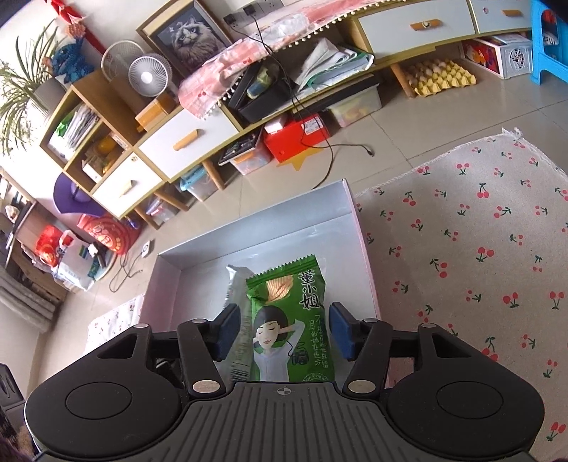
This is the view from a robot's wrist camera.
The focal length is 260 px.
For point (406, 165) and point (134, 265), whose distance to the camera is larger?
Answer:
The more distant is point (134, 265).
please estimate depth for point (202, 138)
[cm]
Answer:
I'd estimate 88.1 cm.
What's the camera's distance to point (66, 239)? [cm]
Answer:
It's about 126.6 cm away.
